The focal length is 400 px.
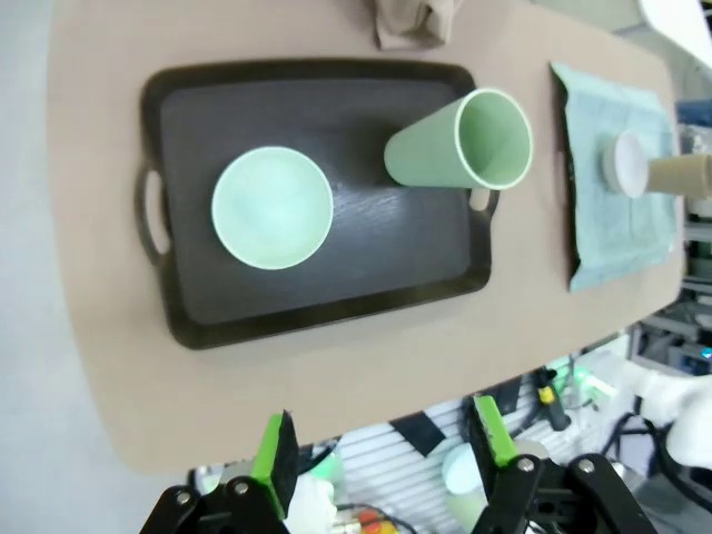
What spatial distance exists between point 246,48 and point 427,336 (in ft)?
1.459

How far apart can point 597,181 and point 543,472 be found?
2.178 feet

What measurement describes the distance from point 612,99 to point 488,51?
10.59 inches

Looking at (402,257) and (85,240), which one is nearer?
(85,240)

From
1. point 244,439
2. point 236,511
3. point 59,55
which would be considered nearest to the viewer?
point 236,511

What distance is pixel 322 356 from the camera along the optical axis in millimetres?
493

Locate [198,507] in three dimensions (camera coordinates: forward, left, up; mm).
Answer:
(84, 37, -58)

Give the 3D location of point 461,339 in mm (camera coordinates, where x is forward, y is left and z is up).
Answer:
(600, -172, -99)

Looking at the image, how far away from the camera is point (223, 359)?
0.433m

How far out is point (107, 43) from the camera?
31.4 cm

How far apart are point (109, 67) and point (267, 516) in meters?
0.422

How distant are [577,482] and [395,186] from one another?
444mm

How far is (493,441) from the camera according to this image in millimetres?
107

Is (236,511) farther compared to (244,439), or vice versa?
(244,439)

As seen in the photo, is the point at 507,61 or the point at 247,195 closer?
the point at 247,195

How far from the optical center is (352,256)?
48.3cm

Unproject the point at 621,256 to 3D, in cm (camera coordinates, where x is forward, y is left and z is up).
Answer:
(64.8, -51.7, 3.6)

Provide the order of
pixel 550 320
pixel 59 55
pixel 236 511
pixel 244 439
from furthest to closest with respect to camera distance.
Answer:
pixel 550 320, pixel 244 439, pixel 59 55, pixel 236 511

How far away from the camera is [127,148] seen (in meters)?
0.347

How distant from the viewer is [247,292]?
0.428m

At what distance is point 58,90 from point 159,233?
191 millimetres

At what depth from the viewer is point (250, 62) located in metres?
0.383

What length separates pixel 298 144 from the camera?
0.429 m
